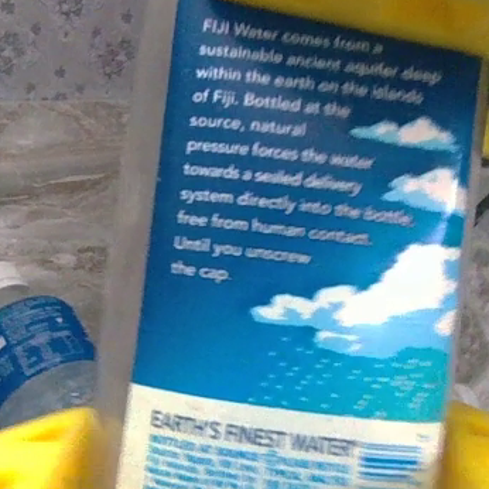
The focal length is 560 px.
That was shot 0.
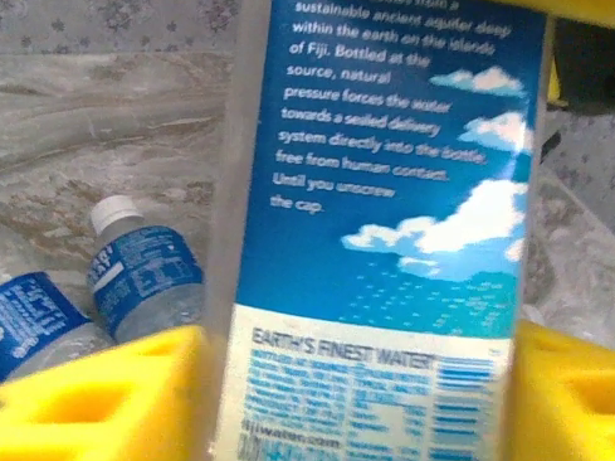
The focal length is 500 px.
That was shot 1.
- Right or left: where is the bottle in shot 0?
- Left
